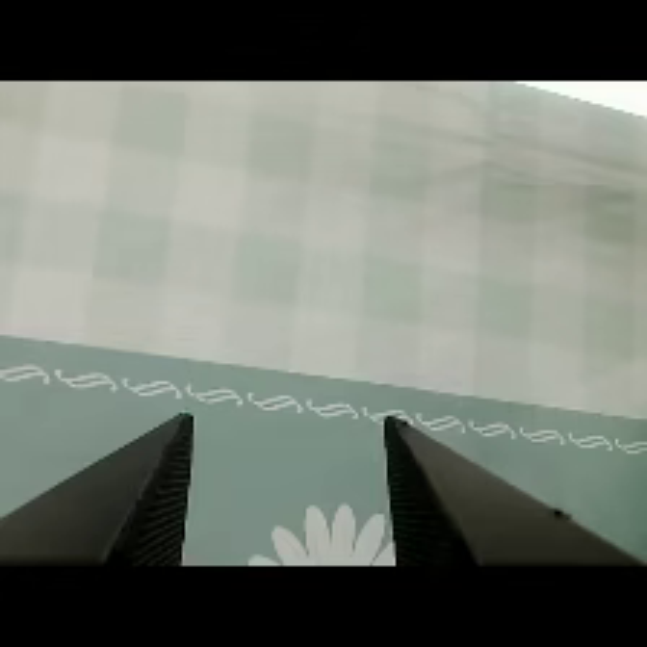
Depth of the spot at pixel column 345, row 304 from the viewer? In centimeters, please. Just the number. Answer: 41.8
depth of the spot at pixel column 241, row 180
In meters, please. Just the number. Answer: 0.415
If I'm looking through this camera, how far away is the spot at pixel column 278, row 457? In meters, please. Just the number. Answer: 0.391
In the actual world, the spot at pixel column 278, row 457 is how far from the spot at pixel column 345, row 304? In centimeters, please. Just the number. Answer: 10.0
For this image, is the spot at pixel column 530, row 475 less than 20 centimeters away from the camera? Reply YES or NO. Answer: NO
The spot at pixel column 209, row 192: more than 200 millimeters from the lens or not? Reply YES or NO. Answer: YES
